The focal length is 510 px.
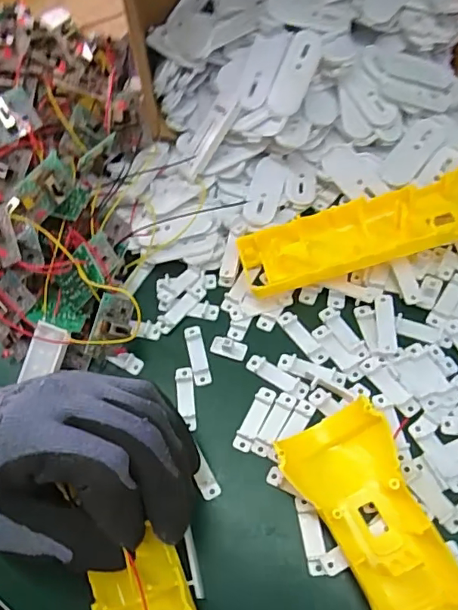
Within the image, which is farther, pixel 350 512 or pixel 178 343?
pixel 178 343

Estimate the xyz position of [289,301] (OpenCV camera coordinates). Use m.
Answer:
(0.034, 0.000, 0.302)

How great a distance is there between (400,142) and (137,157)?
0.167 metres

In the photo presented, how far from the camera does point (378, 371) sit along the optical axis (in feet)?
0.900

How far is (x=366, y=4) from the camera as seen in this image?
32.2cm

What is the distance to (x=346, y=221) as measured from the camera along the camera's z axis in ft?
1.002

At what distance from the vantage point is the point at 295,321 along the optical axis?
29.6 cm

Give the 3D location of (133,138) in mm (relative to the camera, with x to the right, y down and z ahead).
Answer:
(-65, -109, 353)

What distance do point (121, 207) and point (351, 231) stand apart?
0.144m

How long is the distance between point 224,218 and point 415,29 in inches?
6.00

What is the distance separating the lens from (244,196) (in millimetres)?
333

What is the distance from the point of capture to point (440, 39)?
0.327 meters

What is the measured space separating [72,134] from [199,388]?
18.3 centimetres

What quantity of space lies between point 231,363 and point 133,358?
5.7 cm

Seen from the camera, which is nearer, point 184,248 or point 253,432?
point 253,432

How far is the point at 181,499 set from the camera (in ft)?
0.694

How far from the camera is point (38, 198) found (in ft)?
0.991

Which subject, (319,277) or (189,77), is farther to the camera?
(189,77)

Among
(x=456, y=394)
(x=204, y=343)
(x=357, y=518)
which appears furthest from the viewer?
(x=204, y=343)

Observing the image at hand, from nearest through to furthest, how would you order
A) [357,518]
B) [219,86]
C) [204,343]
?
[357,518], [204,343], [219,86]

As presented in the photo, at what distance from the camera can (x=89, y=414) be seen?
0.685ft

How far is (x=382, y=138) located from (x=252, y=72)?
0.086 meters

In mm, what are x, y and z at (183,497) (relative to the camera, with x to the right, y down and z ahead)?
(-20, 83, 212)
